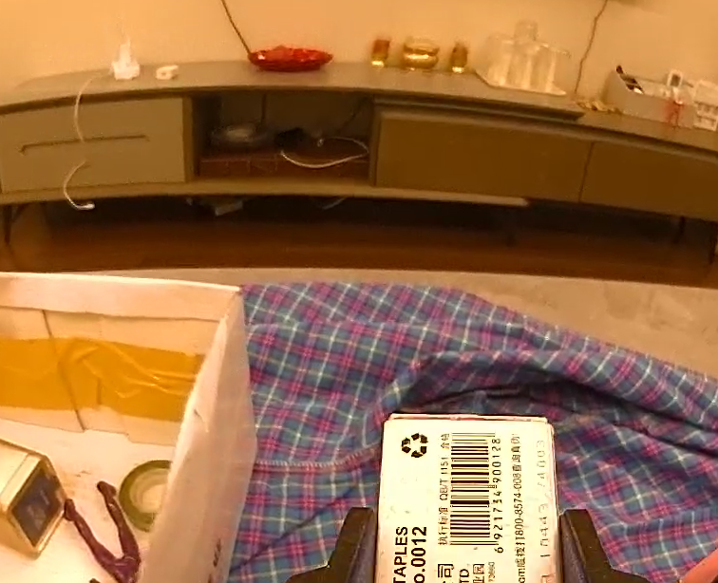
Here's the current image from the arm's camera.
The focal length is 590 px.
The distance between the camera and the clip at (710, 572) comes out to 11 centimeters.
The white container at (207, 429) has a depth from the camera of 23 centimeters.
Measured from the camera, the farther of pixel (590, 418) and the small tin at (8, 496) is pixel (590, 418).
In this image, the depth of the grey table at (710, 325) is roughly 53 centimeters.
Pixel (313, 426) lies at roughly 38 centimeters from the camera.
